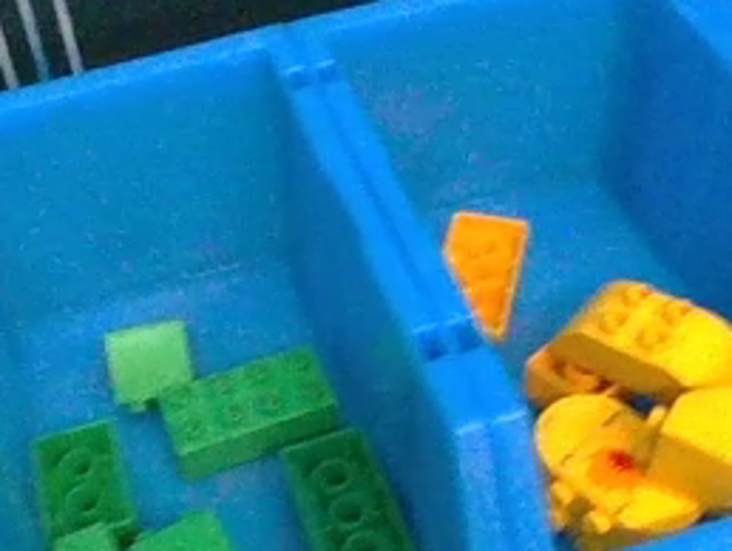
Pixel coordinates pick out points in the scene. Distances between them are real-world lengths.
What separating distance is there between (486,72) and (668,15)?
0.238 feet

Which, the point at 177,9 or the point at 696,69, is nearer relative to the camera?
the point at 696,69

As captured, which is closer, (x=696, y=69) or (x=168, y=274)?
(x=696, y=69)

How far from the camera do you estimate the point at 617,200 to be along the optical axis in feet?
1.686

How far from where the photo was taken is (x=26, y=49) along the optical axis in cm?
59.9

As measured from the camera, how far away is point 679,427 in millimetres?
355

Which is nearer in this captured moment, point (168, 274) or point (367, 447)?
point (367, 447)

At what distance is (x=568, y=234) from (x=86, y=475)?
0.239m

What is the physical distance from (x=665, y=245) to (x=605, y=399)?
0.110 meters

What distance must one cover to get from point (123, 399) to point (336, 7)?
0.300 metres

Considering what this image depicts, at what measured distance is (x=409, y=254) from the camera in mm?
347

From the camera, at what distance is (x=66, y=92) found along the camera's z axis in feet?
1.349

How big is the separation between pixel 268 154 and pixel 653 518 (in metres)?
0.206

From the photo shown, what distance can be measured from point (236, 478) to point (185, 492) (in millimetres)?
20

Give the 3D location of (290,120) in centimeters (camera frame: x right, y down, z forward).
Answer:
(-2.9, -5.7, 41.6)

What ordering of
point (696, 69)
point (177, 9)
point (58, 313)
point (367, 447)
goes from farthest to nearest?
point (177, 9) > point (58, 313) > point (696, 69) > point (367, 447)

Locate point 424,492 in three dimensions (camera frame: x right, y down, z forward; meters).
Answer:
(0.018, 0.069, 0.348)

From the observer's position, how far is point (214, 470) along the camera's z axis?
1.363ft

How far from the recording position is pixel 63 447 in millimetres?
411

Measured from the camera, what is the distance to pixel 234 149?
44.8 cm

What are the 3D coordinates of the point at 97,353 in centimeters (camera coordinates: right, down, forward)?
(-11.4, 3.3, 46.1)

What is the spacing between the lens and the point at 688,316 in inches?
15.82

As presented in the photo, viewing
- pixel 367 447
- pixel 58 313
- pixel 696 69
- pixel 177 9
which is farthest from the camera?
pixel 177 9
